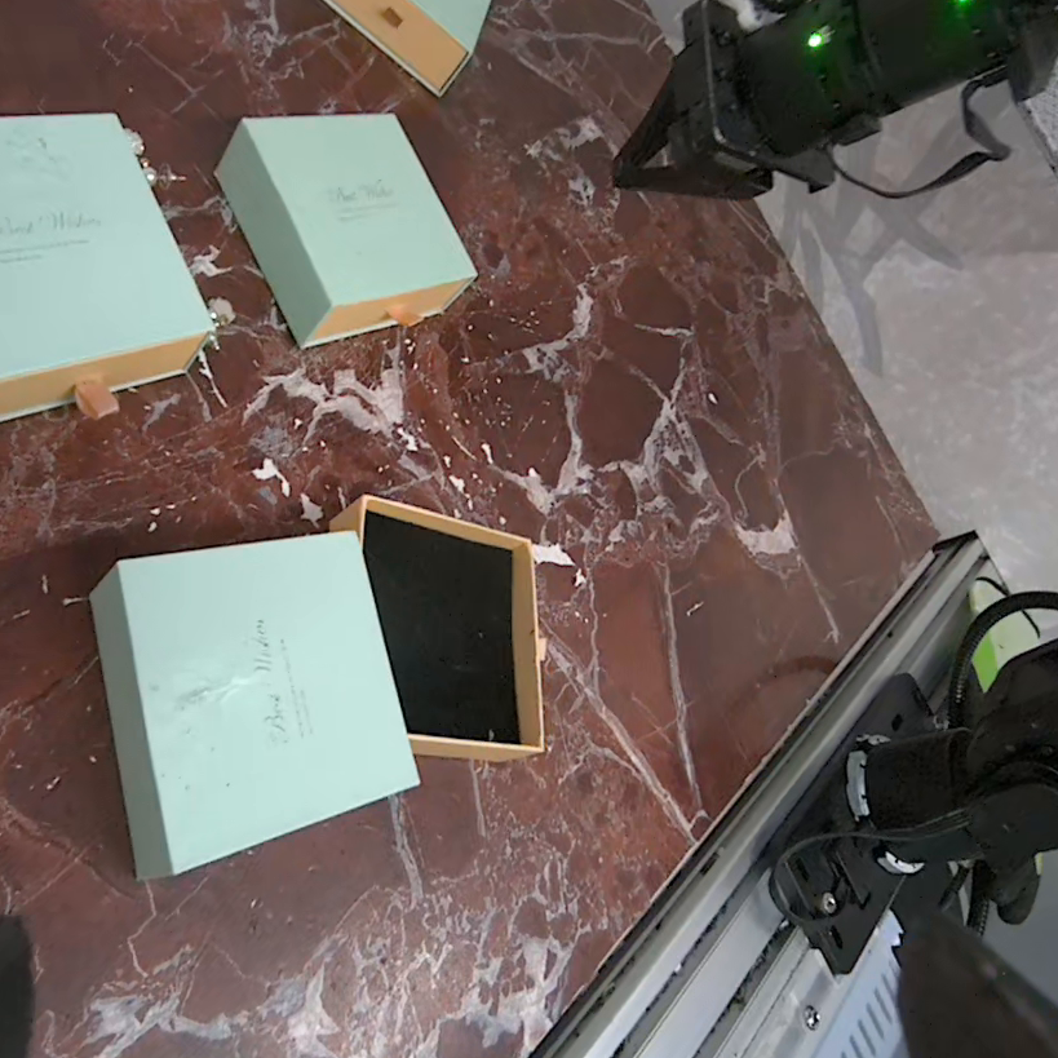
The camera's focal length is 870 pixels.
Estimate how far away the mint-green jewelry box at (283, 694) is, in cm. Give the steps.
Physical size ≈ 9.5 cm
Opposite edges: (113, 723), (392, 676)
Size in the image = √((392 - 113)² + (723 - 676)²) = 283 px
Distance = focal length × physical size / size in the image = 870 × 9.5 / 283 = 29.2 cm
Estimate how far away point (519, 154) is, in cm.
55.4
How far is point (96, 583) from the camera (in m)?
0.309
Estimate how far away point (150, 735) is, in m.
0.267
